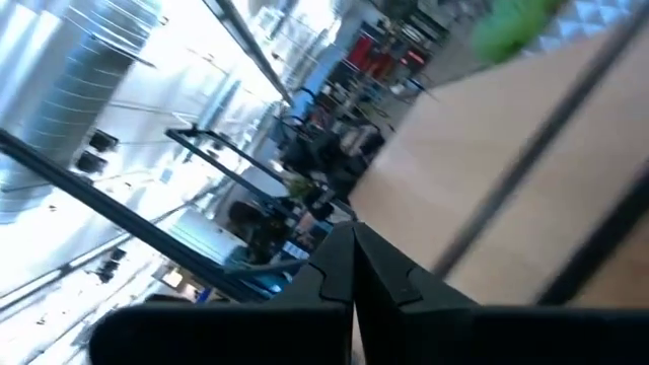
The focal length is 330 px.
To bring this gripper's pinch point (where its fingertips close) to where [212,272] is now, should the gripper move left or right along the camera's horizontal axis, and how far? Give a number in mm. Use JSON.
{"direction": "left", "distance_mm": 271}

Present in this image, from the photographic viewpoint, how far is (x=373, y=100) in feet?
17.043

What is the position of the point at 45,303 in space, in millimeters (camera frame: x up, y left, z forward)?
(-1414, 3207, 3771)

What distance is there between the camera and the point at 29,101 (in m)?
2.092

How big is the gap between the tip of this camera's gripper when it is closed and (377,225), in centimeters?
22.4

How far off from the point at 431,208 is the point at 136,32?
2.837m

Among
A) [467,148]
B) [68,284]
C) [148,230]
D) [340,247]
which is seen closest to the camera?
[340,247]

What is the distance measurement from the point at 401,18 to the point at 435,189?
587.7 centimetres

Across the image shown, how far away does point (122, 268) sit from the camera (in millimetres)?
4698

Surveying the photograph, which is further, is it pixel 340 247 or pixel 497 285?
pixel 497 285

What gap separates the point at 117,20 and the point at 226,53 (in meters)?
2.347

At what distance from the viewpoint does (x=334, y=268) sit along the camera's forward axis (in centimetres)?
7.3

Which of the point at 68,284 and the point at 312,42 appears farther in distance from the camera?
the point at 312,42

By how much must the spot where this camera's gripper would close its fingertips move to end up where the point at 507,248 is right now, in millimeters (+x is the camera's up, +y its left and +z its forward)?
(-12, -72, 37)

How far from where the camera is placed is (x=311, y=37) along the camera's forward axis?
5.137 metres

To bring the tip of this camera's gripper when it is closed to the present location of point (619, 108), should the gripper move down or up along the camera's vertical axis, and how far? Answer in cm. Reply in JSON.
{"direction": "up", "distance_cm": 4.9}

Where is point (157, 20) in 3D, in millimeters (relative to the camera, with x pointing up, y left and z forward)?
(1227, 1264, 2498)

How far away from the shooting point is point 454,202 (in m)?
0.217

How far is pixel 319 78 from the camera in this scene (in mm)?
5124

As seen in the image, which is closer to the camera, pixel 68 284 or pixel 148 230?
pixel 148 230

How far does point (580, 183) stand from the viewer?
0.132 meters

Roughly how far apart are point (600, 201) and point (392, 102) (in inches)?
211.13

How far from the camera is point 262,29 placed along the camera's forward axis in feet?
15.644

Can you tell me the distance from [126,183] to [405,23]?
480.0cm

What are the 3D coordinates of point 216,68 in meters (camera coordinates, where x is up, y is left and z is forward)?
(1.533, 1.447, 4.460)

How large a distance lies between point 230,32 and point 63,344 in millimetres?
4573

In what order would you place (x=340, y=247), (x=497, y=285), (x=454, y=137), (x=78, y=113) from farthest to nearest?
1. (x=78, y=113)
2. (x=454, y=137)
3. (x=497, y=285)
4. (x=340, y=247)
